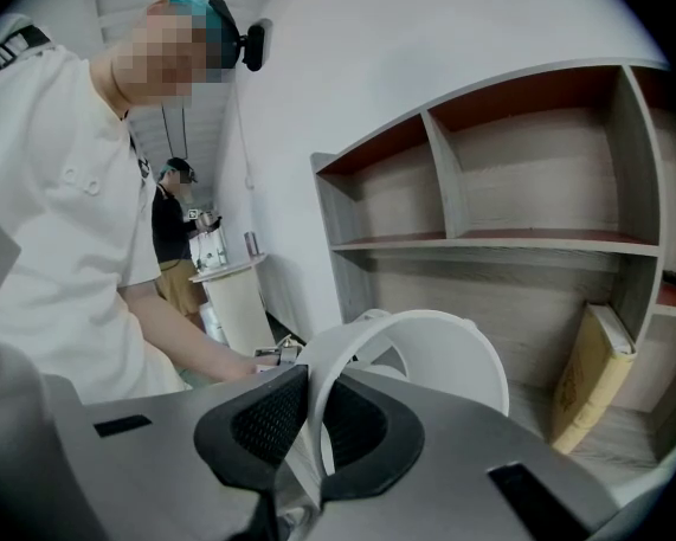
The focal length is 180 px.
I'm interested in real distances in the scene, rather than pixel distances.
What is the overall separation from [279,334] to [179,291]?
0.906 metres

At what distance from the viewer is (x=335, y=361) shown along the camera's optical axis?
91 millimetres

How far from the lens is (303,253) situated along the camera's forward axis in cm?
93.2

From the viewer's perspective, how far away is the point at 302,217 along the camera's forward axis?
850 millimetres

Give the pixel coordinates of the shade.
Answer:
[399, 364]

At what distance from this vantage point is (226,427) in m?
0.041

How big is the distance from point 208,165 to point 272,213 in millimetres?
2973

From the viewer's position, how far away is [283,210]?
98.9 cm

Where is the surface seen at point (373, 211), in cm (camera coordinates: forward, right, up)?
(50.2, 10.3, 17.0)

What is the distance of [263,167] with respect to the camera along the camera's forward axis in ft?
3.521

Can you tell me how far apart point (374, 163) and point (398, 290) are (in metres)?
0.361

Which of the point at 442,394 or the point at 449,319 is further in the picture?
the point at 449,319

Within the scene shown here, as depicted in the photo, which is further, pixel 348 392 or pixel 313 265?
pixel 313 265

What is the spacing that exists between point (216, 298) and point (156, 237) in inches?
22.19

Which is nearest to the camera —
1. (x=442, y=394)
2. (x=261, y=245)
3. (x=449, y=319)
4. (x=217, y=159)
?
(x=442, y=394)

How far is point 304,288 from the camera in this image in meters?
1.024

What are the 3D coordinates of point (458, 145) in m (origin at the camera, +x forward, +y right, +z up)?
(0.288, 0.248, 0.252)

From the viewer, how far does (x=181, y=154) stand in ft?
5.376
